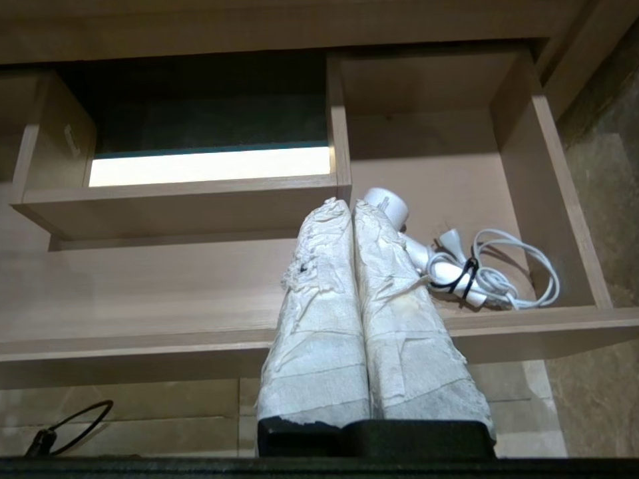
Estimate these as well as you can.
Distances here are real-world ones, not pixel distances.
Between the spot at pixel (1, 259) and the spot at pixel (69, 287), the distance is 11.1 centimetres.
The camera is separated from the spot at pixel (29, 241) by 59.4 centimetres.
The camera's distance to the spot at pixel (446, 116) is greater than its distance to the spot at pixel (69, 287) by 10.2 centimetres.
